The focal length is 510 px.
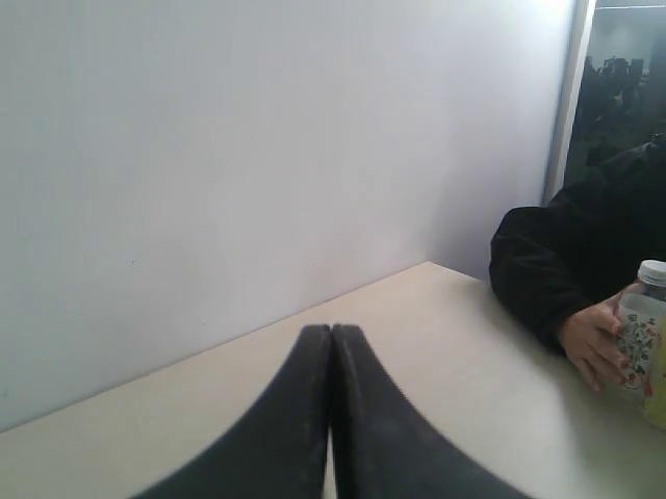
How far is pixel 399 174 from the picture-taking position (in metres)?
0.960

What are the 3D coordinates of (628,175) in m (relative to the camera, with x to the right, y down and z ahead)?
(0.483, -0.083, 0.843)

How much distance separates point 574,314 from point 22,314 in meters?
0.665

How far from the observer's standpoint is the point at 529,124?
4.082 feet

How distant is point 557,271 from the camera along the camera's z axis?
0.786m

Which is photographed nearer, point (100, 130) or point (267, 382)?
point (100, 130)

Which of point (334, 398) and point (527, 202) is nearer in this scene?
point (334, 398)

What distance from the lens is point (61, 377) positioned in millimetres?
628

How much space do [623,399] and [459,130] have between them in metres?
0.580

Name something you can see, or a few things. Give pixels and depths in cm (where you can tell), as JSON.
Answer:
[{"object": "pale beige bench", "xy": [447, 355], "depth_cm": 75.9}, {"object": "yellow bottle", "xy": [658, 395]}, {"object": "black sleeve", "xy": [546, 261], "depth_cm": 81.5}, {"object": "white floral-print plastic bottle", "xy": [640, 331], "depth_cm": 55.8}]

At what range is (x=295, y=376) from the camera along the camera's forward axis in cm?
9.0

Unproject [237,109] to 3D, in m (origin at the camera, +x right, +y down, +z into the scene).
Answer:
(-0.124, -0.155, 0.681)

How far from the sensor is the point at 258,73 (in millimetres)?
685

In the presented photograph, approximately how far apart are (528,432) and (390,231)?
1.543 feet

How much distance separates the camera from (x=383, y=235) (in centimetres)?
98.6

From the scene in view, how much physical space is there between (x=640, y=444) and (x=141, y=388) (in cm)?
60.8

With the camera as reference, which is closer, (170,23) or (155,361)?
(170,23)

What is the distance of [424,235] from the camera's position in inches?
42.34
